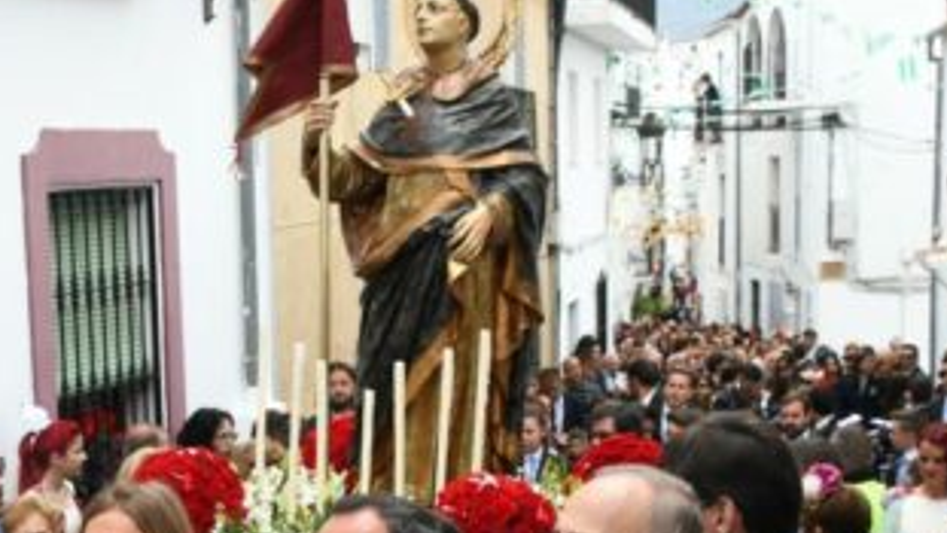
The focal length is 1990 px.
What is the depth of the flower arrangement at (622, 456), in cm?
469.3
